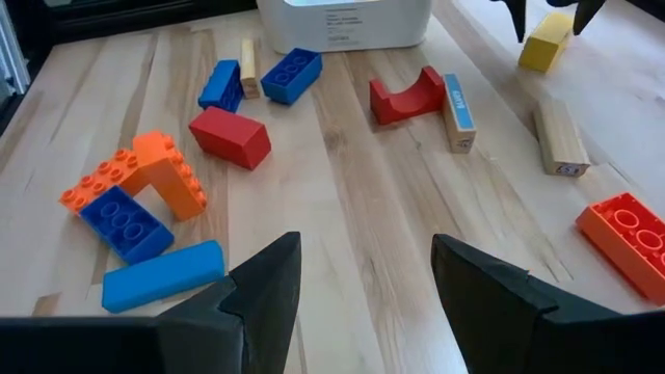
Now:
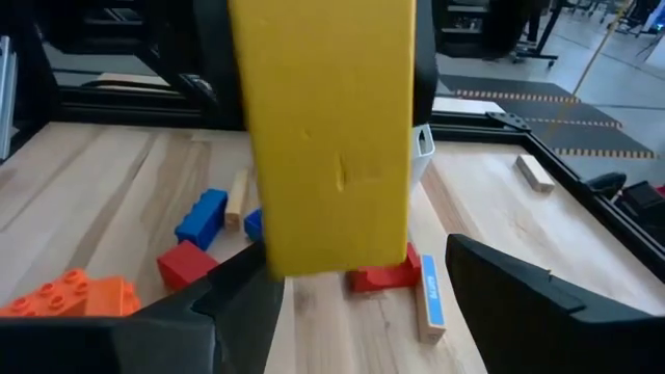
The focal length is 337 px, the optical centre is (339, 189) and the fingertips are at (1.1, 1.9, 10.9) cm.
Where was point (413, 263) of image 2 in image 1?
[435, 82]
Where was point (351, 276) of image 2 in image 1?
[375, 108]
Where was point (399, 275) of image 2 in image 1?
[424, 100]
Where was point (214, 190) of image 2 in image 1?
[225, 61]
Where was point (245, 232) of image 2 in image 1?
[266, 95]
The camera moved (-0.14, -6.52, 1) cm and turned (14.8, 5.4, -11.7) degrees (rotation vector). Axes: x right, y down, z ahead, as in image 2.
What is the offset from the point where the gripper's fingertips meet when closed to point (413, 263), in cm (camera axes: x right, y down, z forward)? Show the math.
Match in image 1: (435, 82)
Lens distortion: small
Without the rotation = (435, 82) rotated by (-14.8, -5.4, 11.7) degrees = (408, 190)
Shift in y = 190 - 263 = -73 px
Pixels from centre = 190 - 189 = 1 px
Depth = (focal length × move down - pixels from centre × move ahead) / shift = (337 × (-6.52) - 1 × 1) / (-73) = (-2197.24 - 1) / (-73) = -2198.24 / (-73) = 30.1 cm
Right of the camera = (x - centre x) × depth / focal length = (413 - 339) × 30.1 / 337 = 6.6 cm
Down from the camera = (y - centre y) × depth / focal length = (263 - 189) × 30.1 / 337 = 6.6 cm
Offset = (right, down, depth) - fingertips = (6.6, 6.6, 30.1) - (1.1, 1.9, 10.9) = (5.5, 4.7, 19.2) cm
Would the fingertips close on that exact spot? no
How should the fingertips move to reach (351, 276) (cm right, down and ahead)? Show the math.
Match in image 1: (375, 108)
Lens distortion: small
Without the rotation = (375, 108) rotated by (-14.8, -5.4, 11.7) degrees = (349, 202)
Shift in y = 202 - 276 = -74 px
Pixels from centre = 202 - 189 = 13 px
Depth = (focal length × move down - pixels from centre × move ahead) / shift = (337 × (-6.52) - 13 × 1) / (-74) = (-2197.24 - 13) / (-74) = -2210.24 / (-74) = 29.9 cm
Right of the camera = (x - centre x) × depth / focal length = (351 - 339) × 29.9 / 337 = 1.1 cm
Down from the camera = (y - centre y) × depth / focal length = (276 - 189) × 29.9 / 337 = 7.7 cm
Offset = (right, down, depth) - fingertips = (1.1, 7.7, 29.9) - (1.1, 1.9, 10.9) = (0.0, 5.8, 19.0) cm
Would the fingertips close on that exact spot? no
